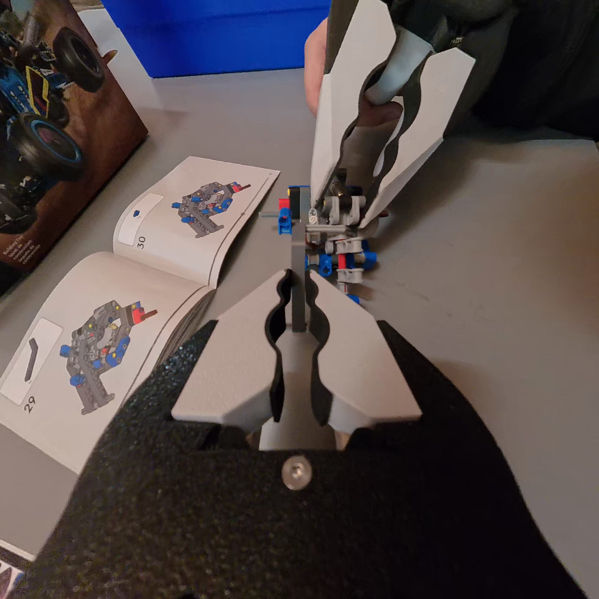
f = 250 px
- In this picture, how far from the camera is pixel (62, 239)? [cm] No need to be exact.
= 23
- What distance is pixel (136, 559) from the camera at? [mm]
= 40
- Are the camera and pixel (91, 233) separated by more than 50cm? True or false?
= False
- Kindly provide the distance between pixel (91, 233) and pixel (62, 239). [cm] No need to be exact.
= 3
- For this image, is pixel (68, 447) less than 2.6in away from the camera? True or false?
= False
